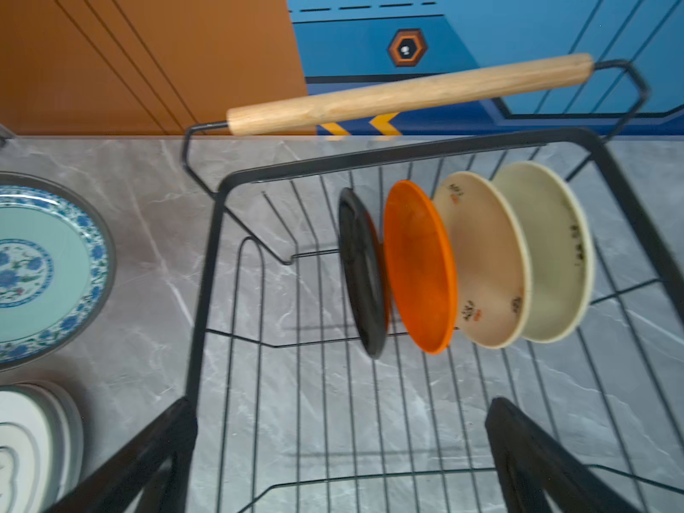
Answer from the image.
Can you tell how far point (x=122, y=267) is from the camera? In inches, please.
about 15.8in
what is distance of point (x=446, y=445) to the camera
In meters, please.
about 0.287m
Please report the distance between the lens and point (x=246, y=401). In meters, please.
about 0.323m
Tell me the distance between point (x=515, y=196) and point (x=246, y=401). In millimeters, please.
about 336mm
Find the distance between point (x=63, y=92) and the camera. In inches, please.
about 17.8in
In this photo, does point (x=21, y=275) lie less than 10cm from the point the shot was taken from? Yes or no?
no
